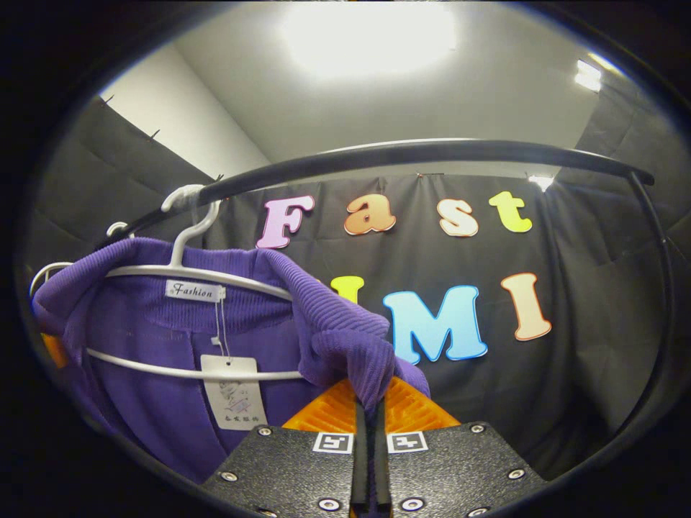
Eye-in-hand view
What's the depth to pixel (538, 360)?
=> 55.8 cm
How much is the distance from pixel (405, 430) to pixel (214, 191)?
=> 21.0 cm
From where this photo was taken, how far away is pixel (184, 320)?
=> 16.3 cm
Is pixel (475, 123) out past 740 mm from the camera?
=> Yes
